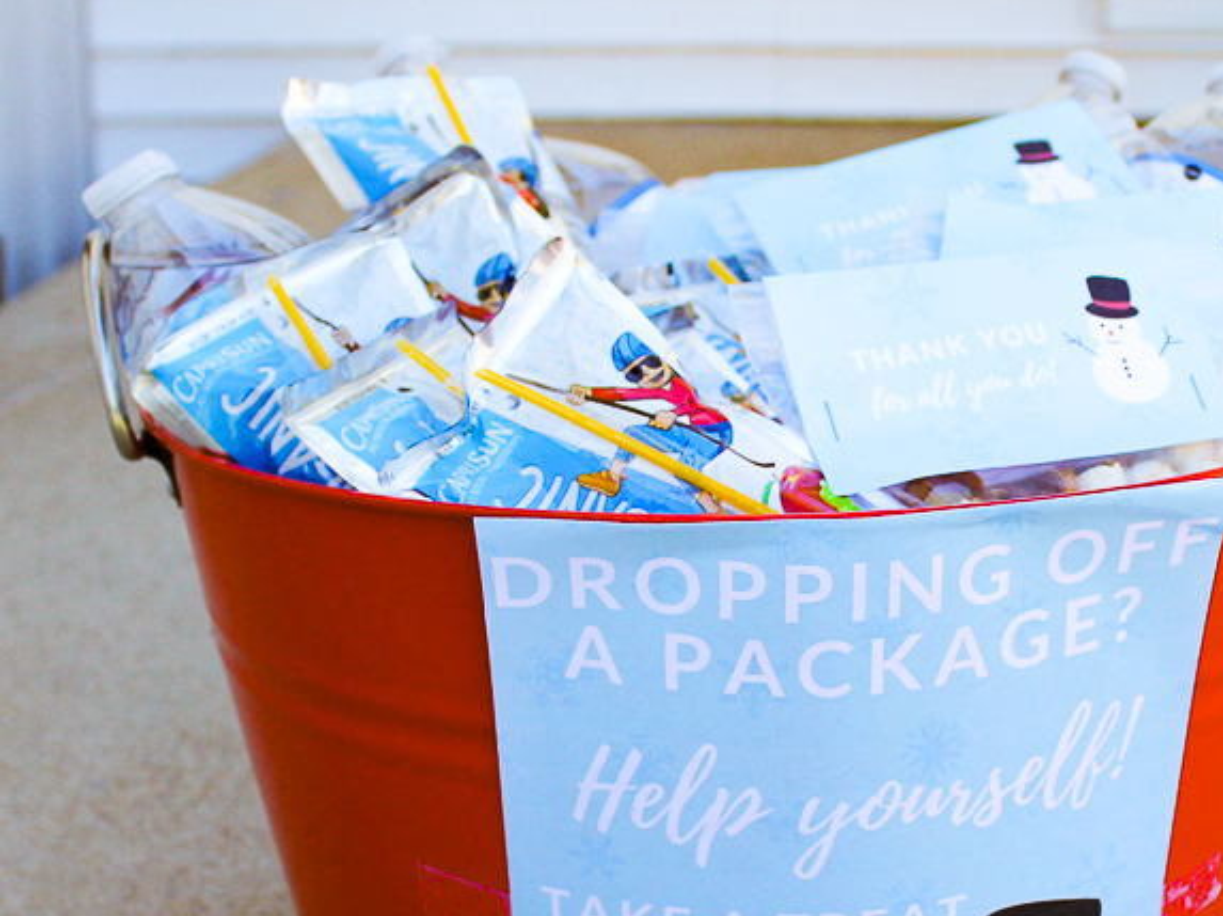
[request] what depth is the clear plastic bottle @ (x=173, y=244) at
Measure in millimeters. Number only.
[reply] 777
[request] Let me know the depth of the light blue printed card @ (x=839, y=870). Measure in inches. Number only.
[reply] 26.3
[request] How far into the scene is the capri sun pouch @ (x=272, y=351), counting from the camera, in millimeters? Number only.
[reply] 684
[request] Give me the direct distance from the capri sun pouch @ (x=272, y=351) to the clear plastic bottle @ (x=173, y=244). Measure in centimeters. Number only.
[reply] 11.6
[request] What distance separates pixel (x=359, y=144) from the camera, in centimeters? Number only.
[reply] 76.8
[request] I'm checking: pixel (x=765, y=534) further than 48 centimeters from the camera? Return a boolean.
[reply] true
